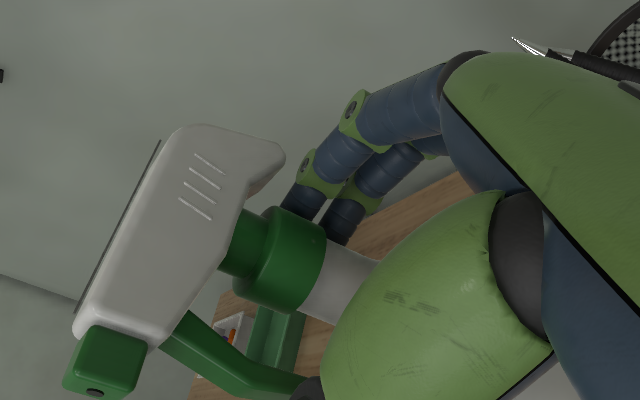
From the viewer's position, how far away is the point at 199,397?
34.39 inches

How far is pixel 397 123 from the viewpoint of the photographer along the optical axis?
0.153 m

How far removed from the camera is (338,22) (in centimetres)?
42.2

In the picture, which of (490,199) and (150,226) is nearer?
(490,199)

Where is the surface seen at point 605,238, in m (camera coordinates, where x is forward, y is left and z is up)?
(0.065, -0.033, -0.004)

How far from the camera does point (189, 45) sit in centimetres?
48.1

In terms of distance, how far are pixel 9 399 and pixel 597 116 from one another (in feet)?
4.687

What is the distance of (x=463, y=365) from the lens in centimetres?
8.1

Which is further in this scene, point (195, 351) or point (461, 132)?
point (195, 351)

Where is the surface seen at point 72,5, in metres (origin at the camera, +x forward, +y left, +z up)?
(0.469, 0.206, 0.162)

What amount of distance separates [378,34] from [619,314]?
1.274 ft

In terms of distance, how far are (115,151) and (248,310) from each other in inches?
12.46

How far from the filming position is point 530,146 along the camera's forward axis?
84 mm

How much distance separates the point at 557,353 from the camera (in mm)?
70

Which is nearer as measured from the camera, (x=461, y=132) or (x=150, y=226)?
(x=461, y=132)

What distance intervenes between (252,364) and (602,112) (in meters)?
0.117

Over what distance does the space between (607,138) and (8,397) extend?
1.431 m

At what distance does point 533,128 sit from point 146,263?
108mm

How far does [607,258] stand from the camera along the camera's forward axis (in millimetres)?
64

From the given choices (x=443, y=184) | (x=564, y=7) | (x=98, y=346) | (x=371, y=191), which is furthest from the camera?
(x=443, y=184)

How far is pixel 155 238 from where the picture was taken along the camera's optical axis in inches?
6.23

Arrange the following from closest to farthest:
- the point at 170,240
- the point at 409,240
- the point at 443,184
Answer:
the point at 409,240 → the point at 170,240 → the point at 443,184

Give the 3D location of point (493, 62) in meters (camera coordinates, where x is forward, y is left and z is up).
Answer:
(0.110, -0.034, 0.027)
